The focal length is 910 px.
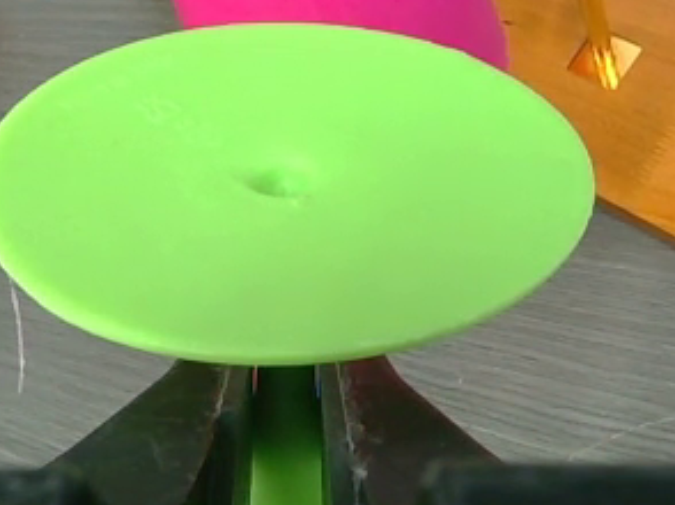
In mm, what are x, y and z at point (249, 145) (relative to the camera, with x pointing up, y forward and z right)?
(14, 118, -12)

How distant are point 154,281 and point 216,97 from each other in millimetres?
43

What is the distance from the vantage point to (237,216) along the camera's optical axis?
0.341ft

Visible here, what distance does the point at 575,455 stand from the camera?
38.5cm

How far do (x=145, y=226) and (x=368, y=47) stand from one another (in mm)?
52

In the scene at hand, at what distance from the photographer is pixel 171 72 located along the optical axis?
128 mm

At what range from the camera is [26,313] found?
20.80 inches

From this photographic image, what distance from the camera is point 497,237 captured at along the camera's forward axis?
98 mm

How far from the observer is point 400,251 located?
0.321 ft

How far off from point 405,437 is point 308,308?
1.6 centimetres

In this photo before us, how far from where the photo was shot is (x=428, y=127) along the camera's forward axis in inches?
4.67

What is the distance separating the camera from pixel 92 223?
98 mm

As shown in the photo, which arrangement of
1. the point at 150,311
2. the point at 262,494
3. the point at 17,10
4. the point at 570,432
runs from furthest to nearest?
the point at 17,10 > the point at 570,432 > the point at 262,494 > the point at 150,311

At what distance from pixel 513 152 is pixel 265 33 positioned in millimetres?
46

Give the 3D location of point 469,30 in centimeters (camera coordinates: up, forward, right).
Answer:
(5.7, 22.9, 3.3)

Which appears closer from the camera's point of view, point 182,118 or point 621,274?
point 182,118

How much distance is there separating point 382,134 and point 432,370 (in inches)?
12.36

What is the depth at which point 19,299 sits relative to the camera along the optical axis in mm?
535

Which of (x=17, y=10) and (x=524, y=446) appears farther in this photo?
(x=17, y=10)

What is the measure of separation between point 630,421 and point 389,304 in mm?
321

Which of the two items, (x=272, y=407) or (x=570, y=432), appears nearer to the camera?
(x=272, y=407)

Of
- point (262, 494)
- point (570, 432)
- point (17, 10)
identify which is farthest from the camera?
point (17, 10)

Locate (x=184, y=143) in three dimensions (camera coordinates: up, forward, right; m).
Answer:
(0.014, 0.116, -0.020)
